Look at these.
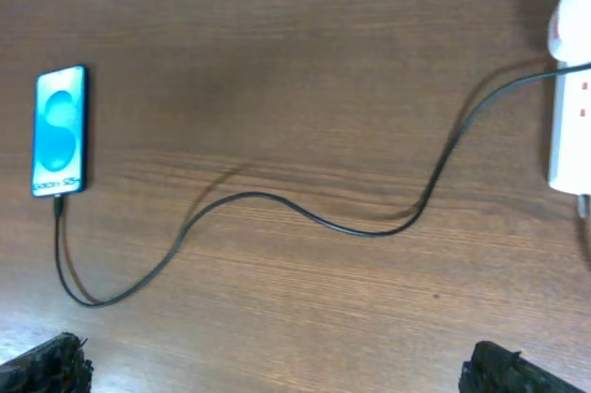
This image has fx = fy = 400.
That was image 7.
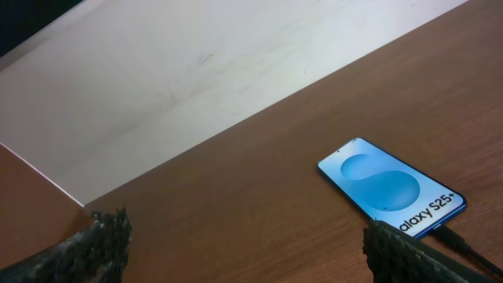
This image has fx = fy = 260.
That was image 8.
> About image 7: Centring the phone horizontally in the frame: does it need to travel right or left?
Right.
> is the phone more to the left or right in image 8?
Right.
